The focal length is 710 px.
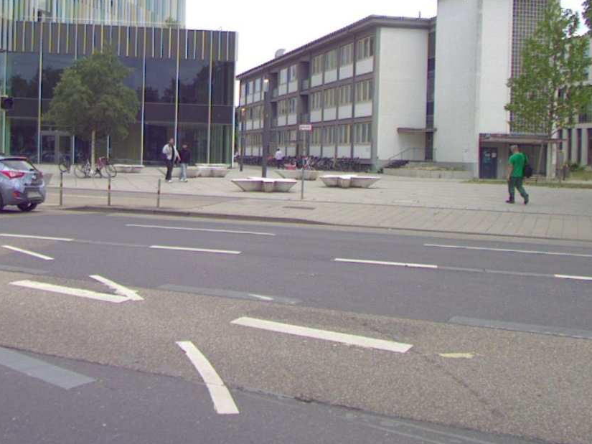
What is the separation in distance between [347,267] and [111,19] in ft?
185

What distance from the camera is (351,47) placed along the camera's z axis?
194ft

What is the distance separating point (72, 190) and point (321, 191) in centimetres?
865

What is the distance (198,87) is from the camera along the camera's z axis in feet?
170

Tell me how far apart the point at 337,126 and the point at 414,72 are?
8892mm

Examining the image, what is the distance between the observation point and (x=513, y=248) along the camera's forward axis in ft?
43.7

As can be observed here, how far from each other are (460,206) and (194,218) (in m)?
8.24

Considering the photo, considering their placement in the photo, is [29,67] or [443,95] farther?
[443,95]

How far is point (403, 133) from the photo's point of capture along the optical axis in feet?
182

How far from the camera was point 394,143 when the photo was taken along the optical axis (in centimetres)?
5529

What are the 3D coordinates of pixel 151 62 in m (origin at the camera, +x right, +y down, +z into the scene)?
(-10.48, -11.25, 50.60)

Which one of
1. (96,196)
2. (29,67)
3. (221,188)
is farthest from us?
(29,67)

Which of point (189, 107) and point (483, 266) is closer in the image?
point (483, 266)

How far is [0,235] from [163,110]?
41.0m

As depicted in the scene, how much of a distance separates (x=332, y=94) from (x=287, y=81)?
1132 cm

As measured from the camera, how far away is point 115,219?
16.0 m

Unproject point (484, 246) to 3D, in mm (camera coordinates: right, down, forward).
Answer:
(3179, 379, 13353)

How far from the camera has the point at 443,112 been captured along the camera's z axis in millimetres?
53568

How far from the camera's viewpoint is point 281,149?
77.1m

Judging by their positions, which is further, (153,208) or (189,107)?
(189,107)

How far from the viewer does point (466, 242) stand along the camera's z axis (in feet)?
46.7

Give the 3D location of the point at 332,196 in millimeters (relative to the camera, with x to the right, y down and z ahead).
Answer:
(1115, -820, 23837)

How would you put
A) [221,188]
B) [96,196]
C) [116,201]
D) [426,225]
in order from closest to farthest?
[426,225] → [116,201] → [96,196] → [221,188]
